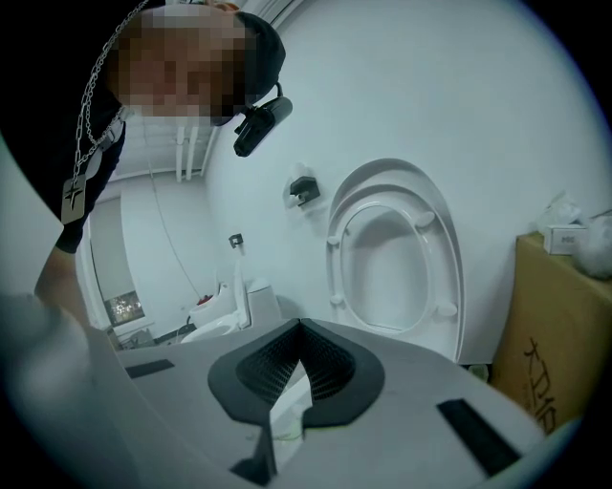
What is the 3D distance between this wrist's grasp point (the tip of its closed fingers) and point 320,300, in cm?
80.6

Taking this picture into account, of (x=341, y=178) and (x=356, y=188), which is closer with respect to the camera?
(x=356, y=188)

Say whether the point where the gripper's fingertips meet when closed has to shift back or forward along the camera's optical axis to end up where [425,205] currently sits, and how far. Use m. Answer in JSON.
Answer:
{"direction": "forward", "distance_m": 0.123}

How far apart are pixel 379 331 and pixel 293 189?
64.8 cm

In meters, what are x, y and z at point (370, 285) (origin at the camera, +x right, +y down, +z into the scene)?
(0.190, 0.114, 0.396)

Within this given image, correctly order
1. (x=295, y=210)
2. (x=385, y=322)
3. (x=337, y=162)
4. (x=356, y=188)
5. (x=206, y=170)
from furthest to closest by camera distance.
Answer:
(x=206, y=170) > (x=295, y=210) > (x=337, y=162) > (x=356, y=188) > (x=385, y=322)

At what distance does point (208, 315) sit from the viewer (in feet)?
4.351

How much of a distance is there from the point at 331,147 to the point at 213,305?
1.755 m

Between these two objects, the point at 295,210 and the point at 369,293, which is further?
the point at 295,210

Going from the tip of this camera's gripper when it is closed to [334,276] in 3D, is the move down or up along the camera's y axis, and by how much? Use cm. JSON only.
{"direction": "down", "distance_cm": 4.2}

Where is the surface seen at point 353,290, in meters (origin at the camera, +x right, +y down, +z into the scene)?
(0.145, 0.136, 0.418)

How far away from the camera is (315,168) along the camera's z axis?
65.6cm

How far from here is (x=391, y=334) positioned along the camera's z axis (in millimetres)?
294

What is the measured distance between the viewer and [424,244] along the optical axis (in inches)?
9.30

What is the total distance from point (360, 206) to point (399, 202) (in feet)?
0.302

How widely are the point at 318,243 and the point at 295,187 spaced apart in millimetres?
305

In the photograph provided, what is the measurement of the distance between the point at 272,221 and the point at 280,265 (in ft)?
1.098

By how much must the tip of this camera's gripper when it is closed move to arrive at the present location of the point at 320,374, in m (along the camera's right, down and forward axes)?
(0.017, 0.031, -0.030)

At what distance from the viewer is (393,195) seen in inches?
11.10

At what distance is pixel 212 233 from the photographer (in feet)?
7.146

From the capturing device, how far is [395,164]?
311mm

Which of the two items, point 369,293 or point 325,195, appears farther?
point 325,195

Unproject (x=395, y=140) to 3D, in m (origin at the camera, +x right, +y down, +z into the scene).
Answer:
(0.312, -0.365, 0.392)

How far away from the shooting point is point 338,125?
0.507m

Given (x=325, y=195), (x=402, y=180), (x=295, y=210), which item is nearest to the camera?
(x=402, y=180)

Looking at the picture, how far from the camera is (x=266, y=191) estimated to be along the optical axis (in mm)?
970

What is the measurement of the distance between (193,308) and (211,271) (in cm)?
76.3
